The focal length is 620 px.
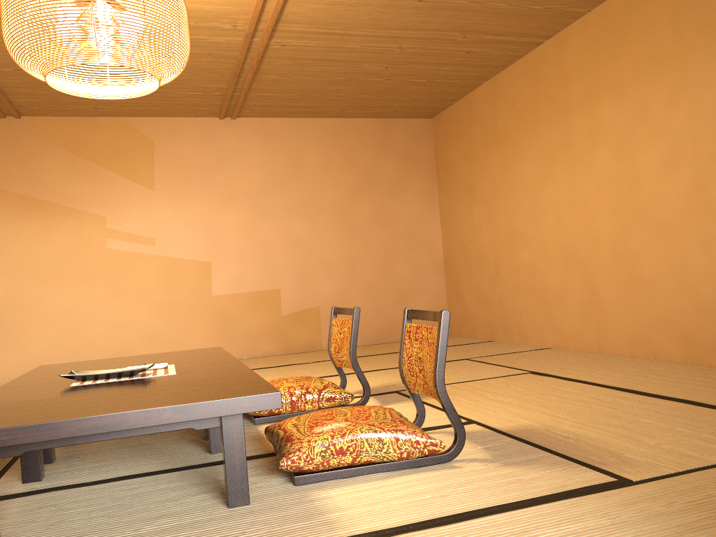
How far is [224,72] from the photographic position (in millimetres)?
5112

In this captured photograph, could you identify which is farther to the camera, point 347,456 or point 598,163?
point 598,163

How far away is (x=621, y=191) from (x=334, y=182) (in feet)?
10.6

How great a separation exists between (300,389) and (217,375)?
87cm

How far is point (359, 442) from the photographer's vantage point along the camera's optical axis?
213 centimetres

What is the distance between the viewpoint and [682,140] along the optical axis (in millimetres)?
3793

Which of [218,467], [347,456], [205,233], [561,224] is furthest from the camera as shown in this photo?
[205,233]

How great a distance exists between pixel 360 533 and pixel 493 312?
4.68 m

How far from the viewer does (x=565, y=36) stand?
4770 millimetres

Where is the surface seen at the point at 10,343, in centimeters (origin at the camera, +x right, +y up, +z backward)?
(-321, -58, -574)

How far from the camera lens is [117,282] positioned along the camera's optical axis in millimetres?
6034

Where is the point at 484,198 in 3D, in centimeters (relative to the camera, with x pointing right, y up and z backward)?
(125, 81, -612)

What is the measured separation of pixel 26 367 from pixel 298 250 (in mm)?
2820

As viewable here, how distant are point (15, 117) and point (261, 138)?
2.29 meters

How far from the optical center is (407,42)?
4788 mm

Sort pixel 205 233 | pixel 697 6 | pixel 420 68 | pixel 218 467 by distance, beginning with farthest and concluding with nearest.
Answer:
pixel 205 233, pixel 420 68, pixel 697 6, pixel 218 467

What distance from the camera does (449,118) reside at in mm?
6700

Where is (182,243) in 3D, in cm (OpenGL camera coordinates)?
(-176, 37, -623)

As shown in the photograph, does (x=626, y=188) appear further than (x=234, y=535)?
Yes

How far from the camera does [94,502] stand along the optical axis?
2.09 meters

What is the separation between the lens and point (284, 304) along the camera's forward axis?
21.4 ft

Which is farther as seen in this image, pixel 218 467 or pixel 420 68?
pixel 420 68

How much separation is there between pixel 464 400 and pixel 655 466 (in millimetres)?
1381
